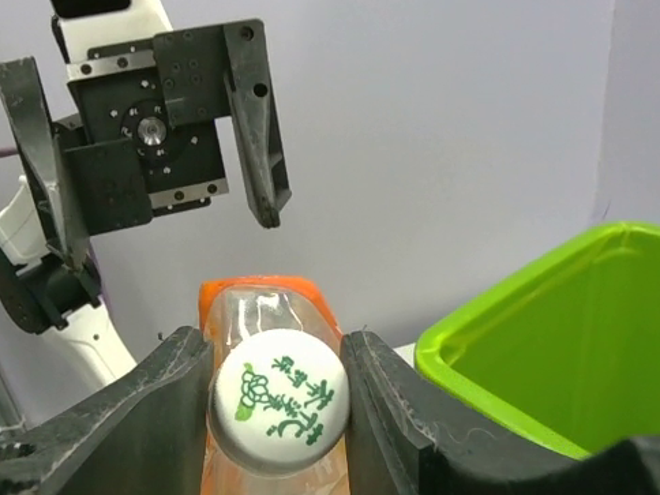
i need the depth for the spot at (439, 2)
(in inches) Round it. 33 in.
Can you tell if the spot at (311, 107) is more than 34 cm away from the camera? Yes.
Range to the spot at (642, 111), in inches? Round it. 37 in.
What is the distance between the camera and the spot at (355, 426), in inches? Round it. 5 in.
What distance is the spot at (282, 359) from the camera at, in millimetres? 119 mm.
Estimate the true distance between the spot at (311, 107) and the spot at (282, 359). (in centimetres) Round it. 76 cm.
